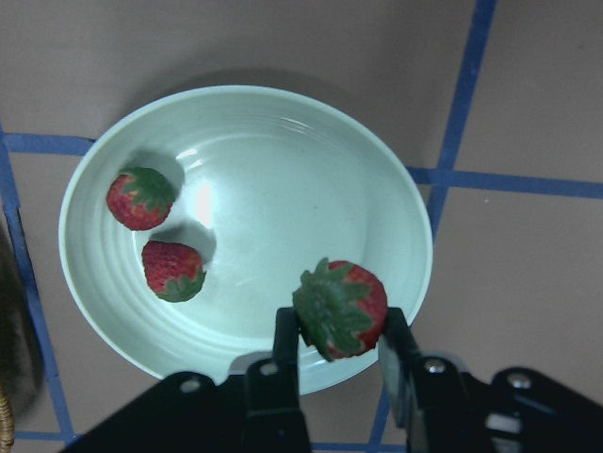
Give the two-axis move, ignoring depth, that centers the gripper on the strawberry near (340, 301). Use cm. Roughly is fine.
0 centimeters to the left and 2 centimeters up, then it's aligned.
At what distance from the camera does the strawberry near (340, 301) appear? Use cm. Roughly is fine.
About 14 centimeters.
